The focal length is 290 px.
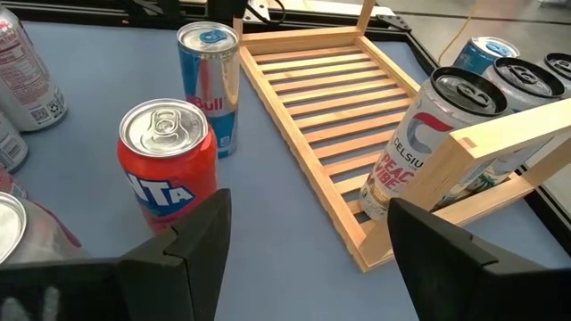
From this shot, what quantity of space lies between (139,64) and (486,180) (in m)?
0.488

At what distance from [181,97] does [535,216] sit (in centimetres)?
47.4

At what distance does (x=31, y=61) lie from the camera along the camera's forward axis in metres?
0.279

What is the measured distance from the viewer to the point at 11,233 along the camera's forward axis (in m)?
0.134

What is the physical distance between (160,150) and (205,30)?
13.3cm

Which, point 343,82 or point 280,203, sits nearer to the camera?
point 280,203

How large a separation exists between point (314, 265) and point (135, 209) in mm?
180

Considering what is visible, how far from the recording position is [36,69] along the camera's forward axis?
285mm

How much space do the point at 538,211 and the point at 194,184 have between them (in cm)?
40.1

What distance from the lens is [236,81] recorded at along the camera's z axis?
0.886ft

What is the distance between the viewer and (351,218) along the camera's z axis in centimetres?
28.6

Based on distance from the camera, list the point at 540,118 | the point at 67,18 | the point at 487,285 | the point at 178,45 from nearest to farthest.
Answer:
the point at 487,285 < the point at 540,118 < the point at 178,45 < the point at 67,18

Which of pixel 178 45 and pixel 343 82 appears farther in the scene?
pixel 343 82

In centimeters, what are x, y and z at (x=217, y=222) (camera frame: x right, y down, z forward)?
(-1.9, 1.5, 7.5)

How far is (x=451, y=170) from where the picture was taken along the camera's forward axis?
16.0 centimetres

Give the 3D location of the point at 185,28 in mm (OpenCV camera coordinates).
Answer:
(-90, -118, 250)

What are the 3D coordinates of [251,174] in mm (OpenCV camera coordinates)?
(-43, 12, 328)

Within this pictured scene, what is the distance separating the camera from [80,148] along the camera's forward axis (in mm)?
315

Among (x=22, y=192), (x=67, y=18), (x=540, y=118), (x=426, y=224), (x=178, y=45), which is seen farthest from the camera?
(x=67, y=18)

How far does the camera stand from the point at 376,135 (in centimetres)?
39.4

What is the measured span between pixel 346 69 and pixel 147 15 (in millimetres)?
352

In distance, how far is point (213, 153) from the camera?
0.660 ft

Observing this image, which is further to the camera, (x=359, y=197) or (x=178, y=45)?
(x=359, y=197)
